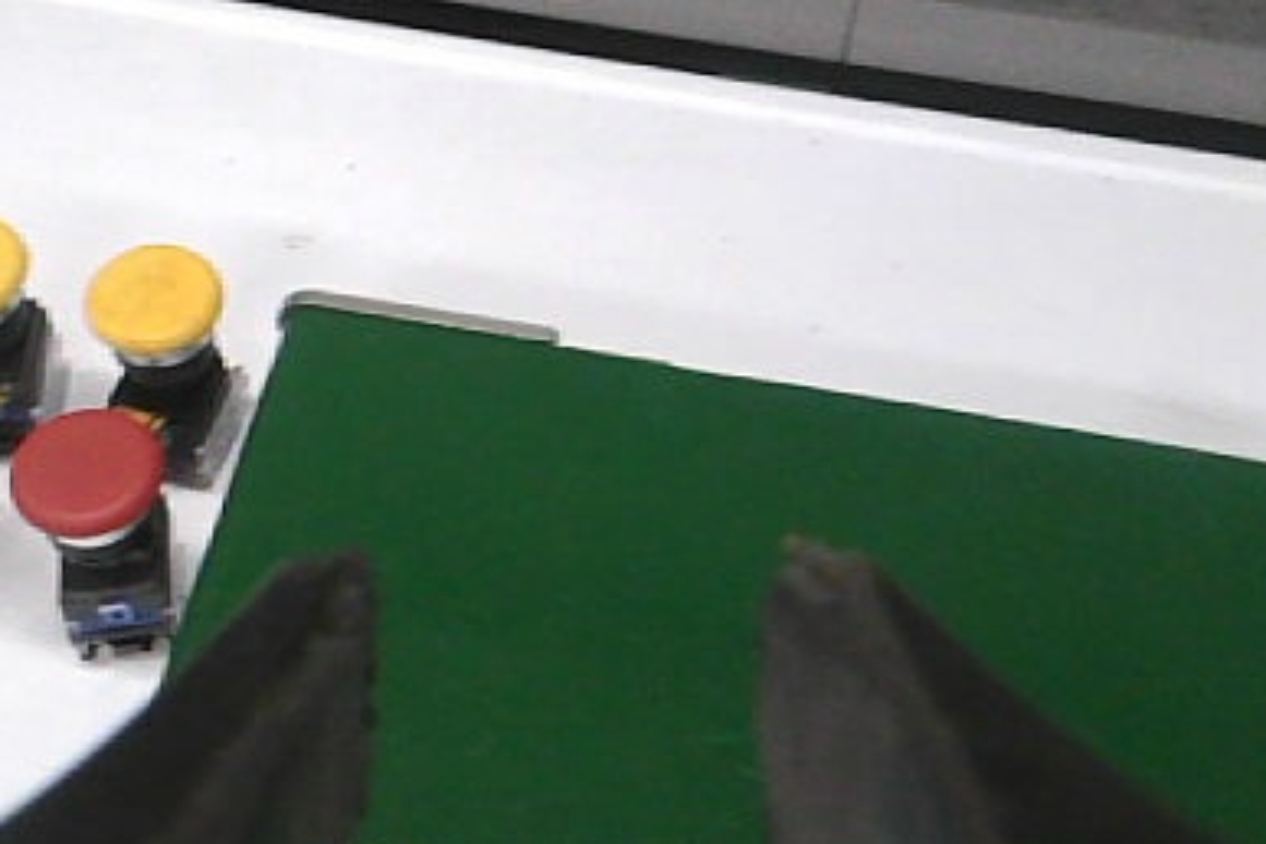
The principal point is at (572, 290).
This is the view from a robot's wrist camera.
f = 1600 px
Write the position of the red button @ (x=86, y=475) relative to the camera as x, y, z, in inches, using the axes x right, y down, z forward. (-4.8, 1.8, 16.0)
